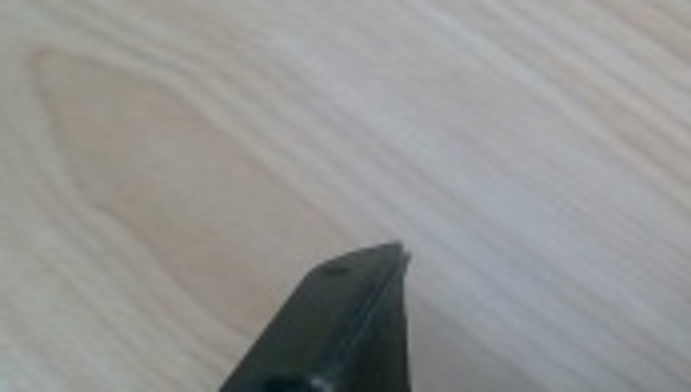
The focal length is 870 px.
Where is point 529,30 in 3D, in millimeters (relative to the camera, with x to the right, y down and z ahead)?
(33, -30, 157)

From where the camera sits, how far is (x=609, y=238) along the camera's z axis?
132mm

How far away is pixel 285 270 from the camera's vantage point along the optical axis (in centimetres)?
13.6

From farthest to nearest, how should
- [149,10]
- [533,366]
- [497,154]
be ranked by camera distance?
1. [149,10]
2. [497,154]
3. [533,366]

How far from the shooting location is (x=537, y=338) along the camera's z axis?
0.125 metres

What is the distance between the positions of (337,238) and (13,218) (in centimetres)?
5.0

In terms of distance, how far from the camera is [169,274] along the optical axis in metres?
0.139

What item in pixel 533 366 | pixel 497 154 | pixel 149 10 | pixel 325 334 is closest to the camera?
pixel 325 334

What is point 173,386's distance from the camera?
0.128 metres

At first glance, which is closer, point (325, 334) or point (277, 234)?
point (325, 334)

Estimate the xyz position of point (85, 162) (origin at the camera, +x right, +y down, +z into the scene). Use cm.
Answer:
(-4.0, -0.5, 15.2)

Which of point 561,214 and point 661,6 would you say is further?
point 661,6

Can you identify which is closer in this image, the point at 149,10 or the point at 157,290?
the point at 157,290

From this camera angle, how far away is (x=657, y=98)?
14.6 centimetres

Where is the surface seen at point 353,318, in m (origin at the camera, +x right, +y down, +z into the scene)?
(0.001, 0.011, 0.081)

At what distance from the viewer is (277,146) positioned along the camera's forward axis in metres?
0.149

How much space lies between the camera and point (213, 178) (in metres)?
0.147

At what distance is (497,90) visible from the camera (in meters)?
0.151

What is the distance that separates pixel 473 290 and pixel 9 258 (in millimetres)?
70

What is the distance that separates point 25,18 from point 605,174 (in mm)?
106
